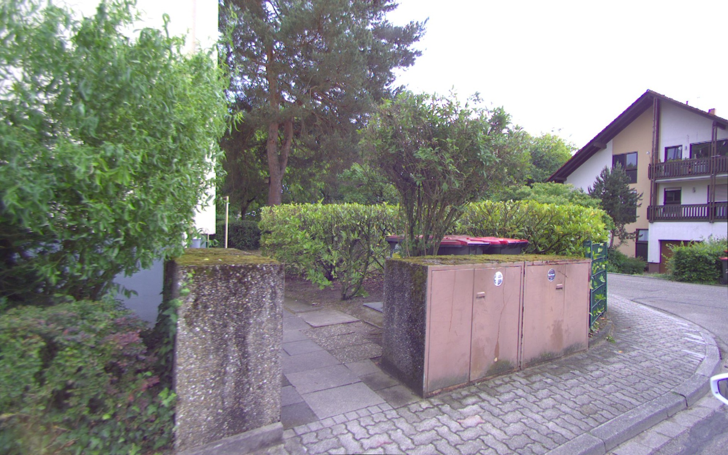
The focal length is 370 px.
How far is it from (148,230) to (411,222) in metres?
2.75

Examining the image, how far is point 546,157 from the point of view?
44.9 metres

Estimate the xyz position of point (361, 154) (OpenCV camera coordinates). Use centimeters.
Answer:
(-5, -80, 406)

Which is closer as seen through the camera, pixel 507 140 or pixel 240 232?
pixel 507 140

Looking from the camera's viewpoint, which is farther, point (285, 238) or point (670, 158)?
point (670, 158)

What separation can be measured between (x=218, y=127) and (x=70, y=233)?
1485 mm

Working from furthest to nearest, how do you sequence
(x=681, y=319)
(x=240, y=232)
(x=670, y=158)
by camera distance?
1. (x=670, y=158)
2. (x=240, y=232)
3. (x=681, y=319)

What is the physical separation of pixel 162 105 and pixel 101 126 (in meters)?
0.35

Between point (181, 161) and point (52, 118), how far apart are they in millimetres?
707

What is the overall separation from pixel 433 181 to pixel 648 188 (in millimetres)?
30337

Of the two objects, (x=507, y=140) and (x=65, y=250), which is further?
(x=507, y=140)

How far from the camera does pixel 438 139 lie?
3.42m

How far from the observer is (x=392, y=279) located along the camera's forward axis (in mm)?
3468

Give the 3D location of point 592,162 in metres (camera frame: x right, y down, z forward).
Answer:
(18.32, -5.29, 30.30)

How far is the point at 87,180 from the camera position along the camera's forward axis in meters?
2.09

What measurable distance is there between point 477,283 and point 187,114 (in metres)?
2.66

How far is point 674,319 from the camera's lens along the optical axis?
6.26 m

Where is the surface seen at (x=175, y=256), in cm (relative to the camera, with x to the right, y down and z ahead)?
(-133, 17, 259)

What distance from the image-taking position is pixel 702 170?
23.3 meters

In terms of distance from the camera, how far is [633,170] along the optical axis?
27595 mm

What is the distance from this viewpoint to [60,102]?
7.06ft

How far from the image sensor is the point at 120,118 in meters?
2.33

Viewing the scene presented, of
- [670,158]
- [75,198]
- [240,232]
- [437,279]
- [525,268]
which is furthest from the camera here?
[670,158]
